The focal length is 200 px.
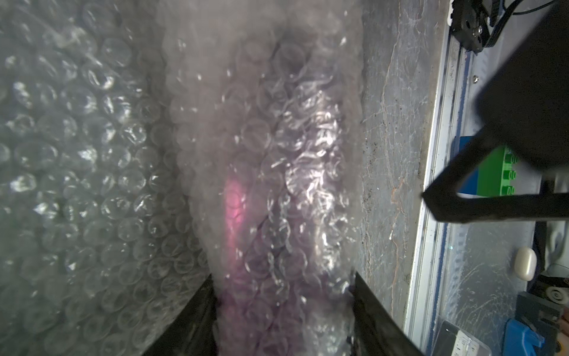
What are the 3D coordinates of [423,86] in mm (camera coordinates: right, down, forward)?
(142, -80, 201)

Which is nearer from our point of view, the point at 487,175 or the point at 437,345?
the point at 487,175

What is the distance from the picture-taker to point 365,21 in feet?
0.49

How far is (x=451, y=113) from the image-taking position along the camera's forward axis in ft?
0.78

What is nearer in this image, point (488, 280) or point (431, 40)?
point (431, 40)

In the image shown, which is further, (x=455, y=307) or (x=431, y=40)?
(x=455, y=307)

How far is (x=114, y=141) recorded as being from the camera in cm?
7.8

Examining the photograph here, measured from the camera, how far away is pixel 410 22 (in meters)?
0.18

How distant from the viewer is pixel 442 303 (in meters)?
0.25

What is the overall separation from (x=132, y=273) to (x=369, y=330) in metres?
0.10

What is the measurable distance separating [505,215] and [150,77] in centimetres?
14.9

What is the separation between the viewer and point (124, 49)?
0.253 ft

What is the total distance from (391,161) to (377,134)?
0.105 ft

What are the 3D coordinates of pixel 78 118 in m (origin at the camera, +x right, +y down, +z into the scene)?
(-0.074, -0.018, 0.072)

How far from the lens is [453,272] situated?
0.27 metres

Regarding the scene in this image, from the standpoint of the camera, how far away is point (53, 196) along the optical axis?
71mm

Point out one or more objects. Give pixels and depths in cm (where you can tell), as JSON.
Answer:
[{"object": "bubbles", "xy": [234, 200]}, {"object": "sheet", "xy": [77, 155], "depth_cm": 7.3}]
